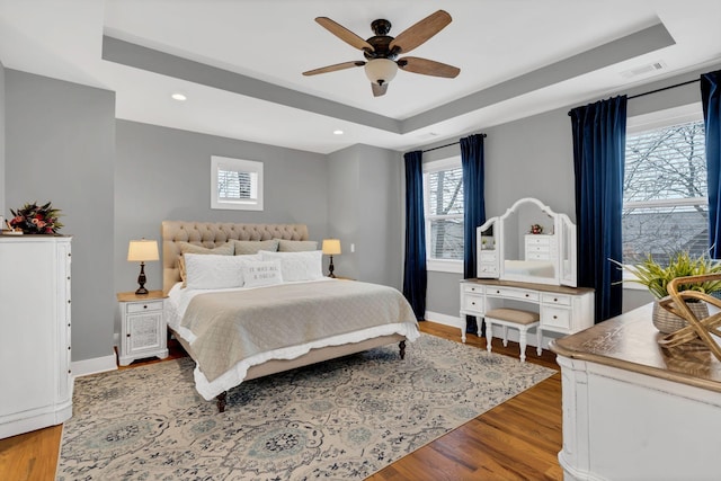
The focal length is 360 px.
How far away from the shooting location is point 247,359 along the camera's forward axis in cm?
268

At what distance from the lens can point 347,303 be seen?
130 inches

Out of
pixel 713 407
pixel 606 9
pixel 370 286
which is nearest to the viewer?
pixel 713 407

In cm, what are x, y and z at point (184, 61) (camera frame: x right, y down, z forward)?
(-155, -157, 317)

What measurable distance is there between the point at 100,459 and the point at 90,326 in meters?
1.66

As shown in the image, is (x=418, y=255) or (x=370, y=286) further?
(x=418, y=255)

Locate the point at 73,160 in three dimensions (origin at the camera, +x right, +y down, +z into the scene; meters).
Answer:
(-2.56, -0.71, 3.21)

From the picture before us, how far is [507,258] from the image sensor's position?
4387mm

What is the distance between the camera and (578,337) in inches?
53.4

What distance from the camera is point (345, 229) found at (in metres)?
5.57

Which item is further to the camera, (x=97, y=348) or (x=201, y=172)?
(x=201, y=172)

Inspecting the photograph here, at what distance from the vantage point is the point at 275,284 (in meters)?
4.02

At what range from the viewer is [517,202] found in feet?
13.7

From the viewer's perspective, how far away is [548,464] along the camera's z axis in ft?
6.59

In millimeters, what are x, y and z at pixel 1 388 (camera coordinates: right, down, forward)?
(-2274, 935, 2285)

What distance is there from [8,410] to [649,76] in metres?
5.49

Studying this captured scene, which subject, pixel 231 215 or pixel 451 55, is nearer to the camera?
pixel 451 55

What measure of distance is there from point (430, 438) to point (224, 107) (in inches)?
142

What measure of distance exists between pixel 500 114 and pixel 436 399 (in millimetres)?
3175

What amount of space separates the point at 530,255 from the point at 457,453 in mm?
2657

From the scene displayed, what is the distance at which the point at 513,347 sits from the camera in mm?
4188

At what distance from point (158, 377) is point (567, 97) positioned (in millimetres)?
4755

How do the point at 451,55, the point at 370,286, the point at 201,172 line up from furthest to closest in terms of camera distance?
the point at 201,172 > the point at 370,286 > the point at 451,55
